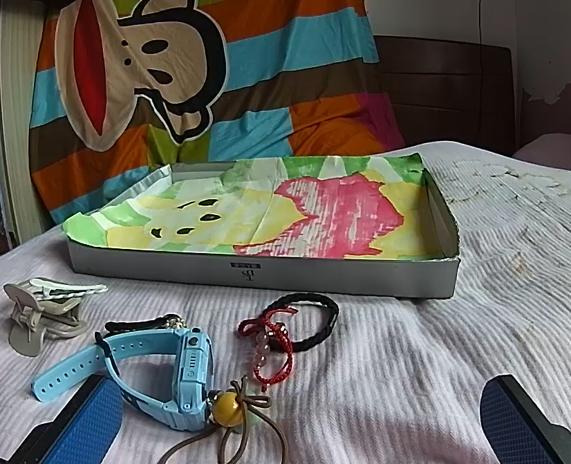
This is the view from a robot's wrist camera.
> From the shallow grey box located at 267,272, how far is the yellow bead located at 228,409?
About 137 millimetres.
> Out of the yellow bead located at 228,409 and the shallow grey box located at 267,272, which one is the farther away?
The shallow grey box is the more distant one.
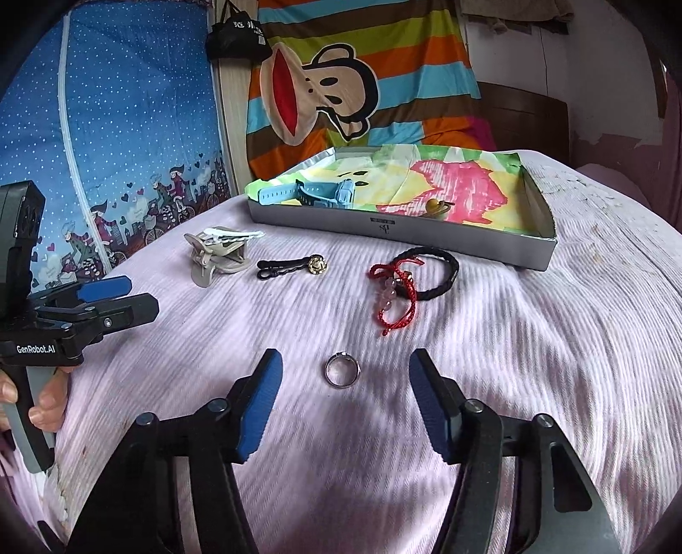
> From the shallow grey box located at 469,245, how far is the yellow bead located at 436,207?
About 64 millimetres.
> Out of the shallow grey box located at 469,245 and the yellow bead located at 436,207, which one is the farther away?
The yellow bead is the more distant one.
